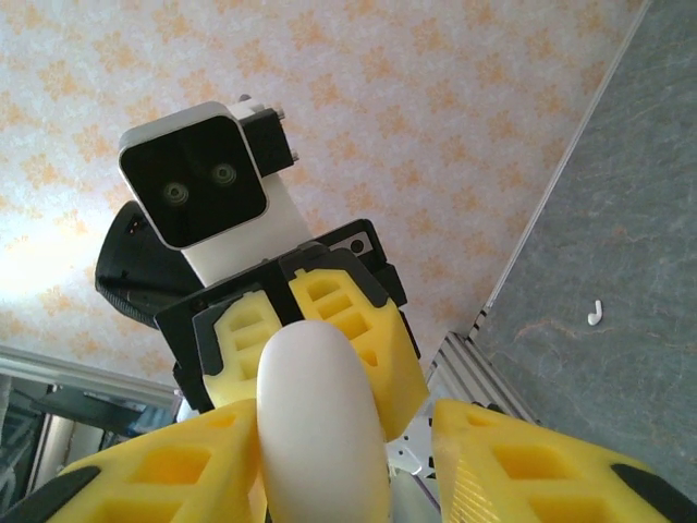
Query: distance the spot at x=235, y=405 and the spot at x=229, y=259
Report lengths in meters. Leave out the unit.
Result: 0.107
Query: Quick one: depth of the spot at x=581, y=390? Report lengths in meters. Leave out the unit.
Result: 0.531
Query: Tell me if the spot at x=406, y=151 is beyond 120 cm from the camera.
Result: No.
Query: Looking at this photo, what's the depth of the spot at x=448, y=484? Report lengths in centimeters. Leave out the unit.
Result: 8.1
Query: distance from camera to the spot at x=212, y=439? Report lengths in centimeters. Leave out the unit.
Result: 7.1
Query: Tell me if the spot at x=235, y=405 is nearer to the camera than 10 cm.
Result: Yes.
